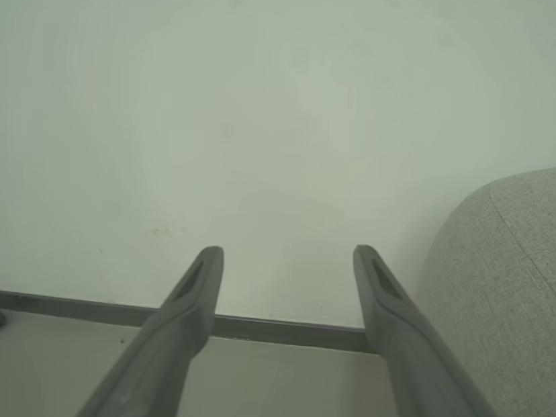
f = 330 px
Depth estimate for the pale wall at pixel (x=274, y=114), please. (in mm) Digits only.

380

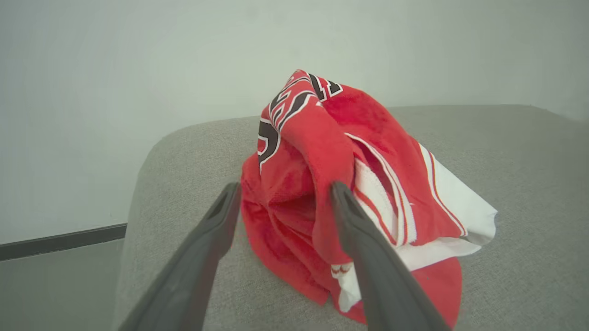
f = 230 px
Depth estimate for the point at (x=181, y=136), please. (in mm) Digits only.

277

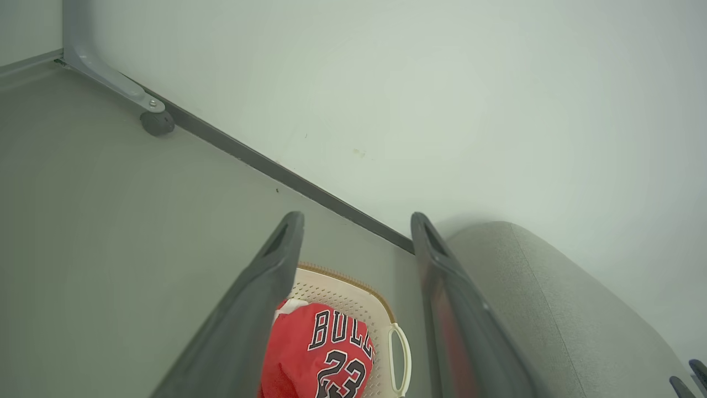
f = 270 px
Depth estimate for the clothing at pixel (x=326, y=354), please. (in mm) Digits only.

418

